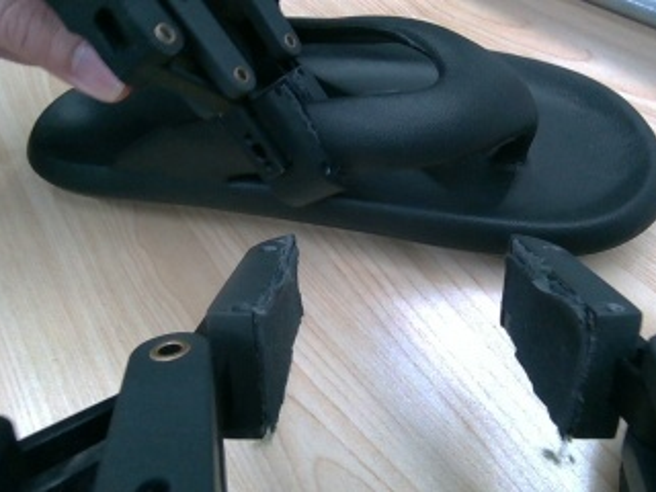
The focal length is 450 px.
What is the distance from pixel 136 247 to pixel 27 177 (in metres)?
0.09

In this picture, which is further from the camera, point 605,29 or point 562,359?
point 605,29

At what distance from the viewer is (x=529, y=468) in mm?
134

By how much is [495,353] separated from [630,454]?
0.09m

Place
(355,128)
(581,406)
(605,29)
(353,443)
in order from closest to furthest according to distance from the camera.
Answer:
(581,406)
(355,128)
(353,443)
(605,29)

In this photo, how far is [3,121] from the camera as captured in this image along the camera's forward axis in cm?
28.6

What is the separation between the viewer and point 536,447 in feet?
0.45

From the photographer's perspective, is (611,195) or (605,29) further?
(605,29)

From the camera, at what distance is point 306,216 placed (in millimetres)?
184

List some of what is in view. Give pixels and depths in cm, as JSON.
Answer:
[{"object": "black sandal", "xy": [550, 154], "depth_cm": 17.7}]

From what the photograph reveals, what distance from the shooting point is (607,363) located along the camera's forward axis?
0.07 meters

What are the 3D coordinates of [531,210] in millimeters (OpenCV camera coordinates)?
(77, -14, 162)

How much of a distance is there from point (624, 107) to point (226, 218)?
18.3 centimetres

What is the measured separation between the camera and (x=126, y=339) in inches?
7.45

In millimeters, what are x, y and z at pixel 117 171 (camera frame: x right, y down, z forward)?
(-95, -34, 211)

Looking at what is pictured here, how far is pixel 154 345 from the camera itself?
70 mm

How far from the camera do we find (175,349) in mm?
70

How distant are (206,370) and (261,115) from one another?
0.272 ft
